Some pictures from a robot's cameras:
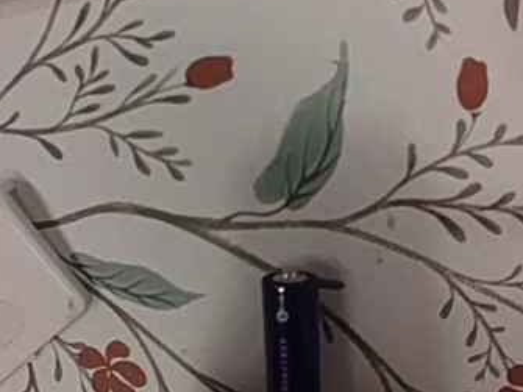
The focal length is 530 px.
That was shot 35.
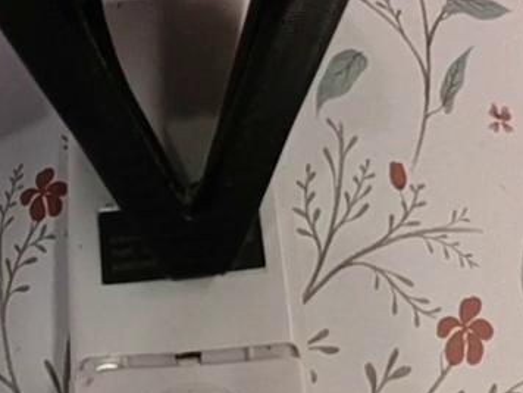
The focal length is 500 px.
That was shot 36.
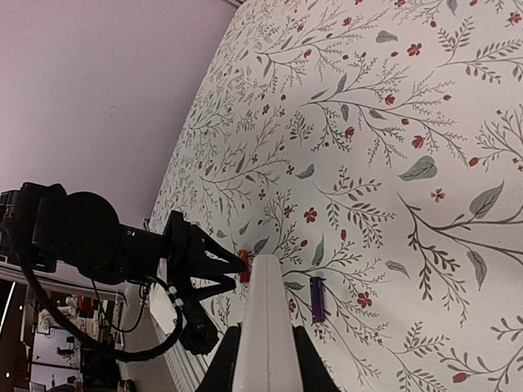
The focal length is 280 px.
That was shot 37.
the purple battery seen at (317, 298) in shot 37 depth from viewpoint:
23.9 centimeters
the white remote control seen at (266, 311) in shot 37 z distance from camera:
8.9 centimeters
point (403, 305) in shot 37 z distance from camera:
18.0 centimeters
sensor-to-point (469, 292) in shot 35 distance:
9.4 centimeters
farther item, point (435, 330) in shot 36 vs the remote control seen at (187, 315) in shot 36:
Point (435, 330) in shot 36
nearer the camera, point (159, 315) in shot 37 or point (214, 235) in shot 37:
Point (159, 315) in shot 37
